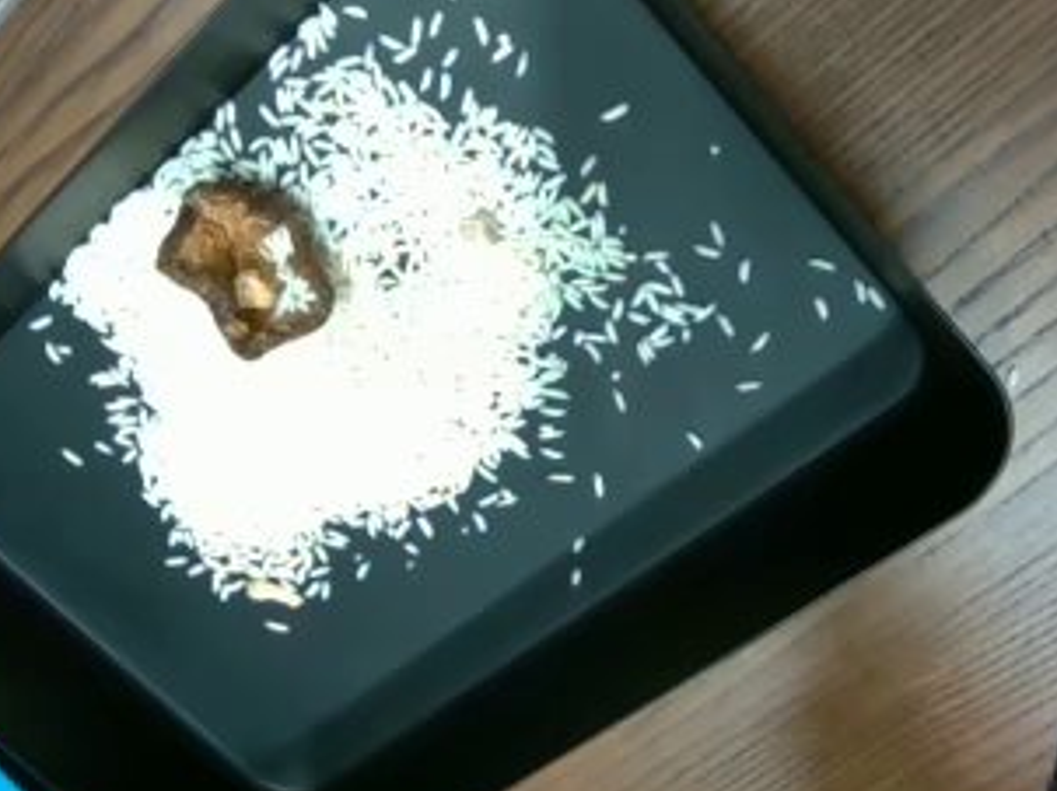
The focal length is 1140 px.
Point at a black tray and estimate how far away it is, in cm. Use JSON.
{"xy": [446, 736], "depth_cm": 33.7}
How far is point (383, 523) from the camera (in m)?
0.317
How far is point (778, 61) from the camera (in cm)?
25.8
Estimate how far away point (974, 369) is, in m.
0.248
